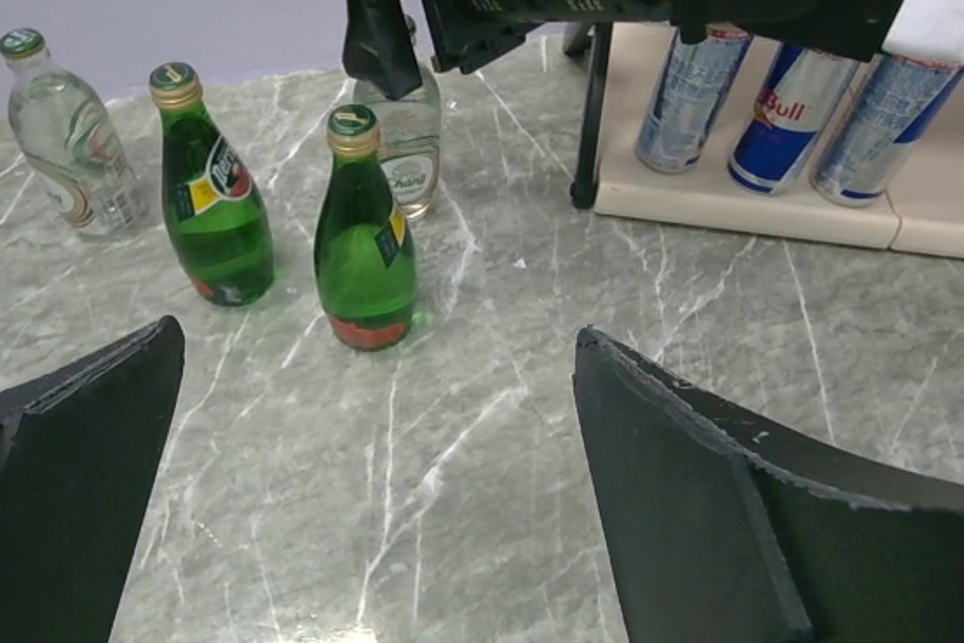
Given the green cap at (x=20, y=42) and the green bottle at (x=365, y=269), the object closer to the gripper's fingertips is the green bottle.
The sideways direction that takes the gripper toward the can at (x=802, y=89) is right.
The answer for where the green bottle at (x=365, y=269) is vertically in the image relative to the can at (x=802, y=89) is down.
